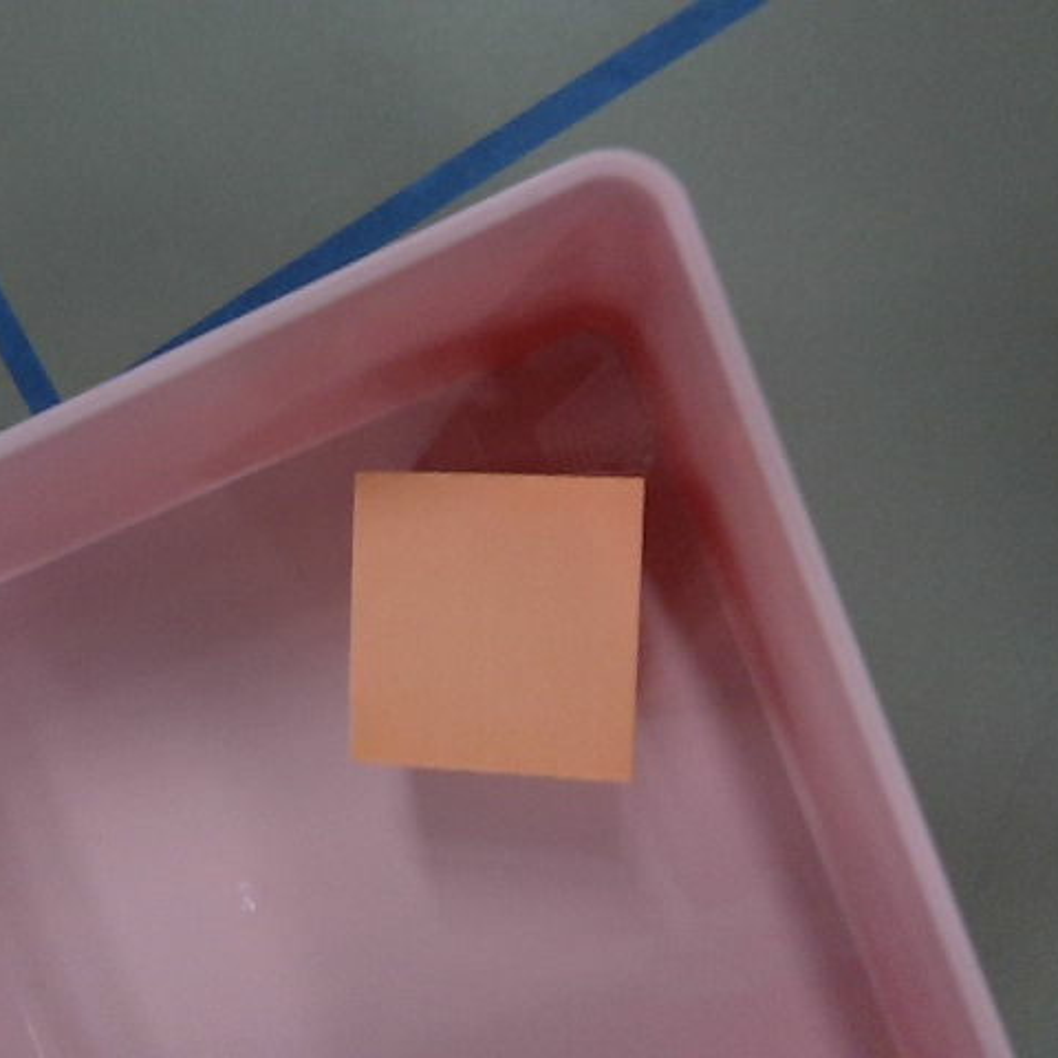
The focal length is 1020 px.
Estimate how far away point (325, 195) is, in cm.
30.2
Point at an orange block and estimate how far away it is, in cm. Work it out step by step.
Location: (497, 583)
Opposite edges: (490, 769), (499, 474)
Apparent size = sqrt((499 - 490)^2 + (769 - 474)^2) = 295 px
Real size ≈ 7.0 cm
Depth = focal length * real size / apparent size = 1020 * 7.0 / 295 = 24.2 cm
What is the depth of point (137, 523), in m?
0.316
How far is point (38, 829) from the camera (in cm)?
33.1
